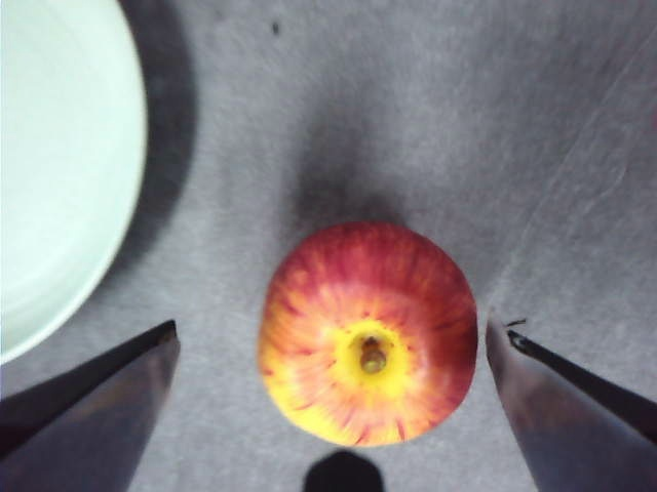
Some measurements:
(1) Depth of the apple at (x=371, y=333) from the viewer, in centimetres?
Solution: approximately 12.8 cm
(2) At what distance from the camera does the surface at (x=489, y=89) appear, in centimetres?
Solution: approximately 18.7 cm
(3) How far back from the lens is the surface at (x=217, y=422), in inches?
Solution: approximately 7.8 in
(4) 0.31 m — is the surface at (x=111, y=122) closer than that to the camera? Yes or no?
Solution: yes
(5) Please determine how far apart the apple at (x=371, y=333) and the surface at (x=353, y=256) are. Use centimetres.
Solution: approximately 2.2 cm
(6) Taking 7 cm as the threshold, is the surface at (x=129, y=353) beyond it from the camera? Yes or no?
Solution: yes
